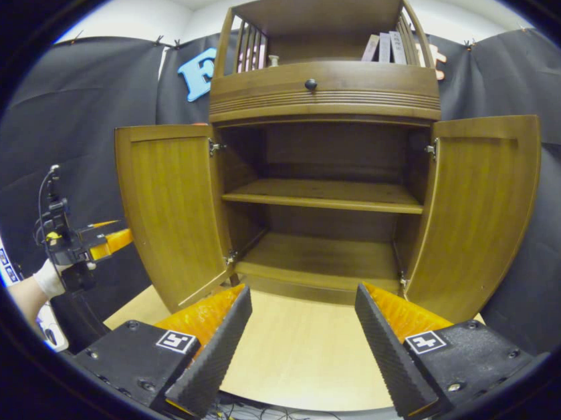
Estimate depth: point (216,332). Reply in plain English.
3.5 inches.

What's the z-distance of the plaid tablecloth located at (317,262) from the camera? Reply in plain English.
This image doesn't seem to have a plaid tablecloth in it.

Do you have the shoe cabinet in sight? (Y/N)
Y.

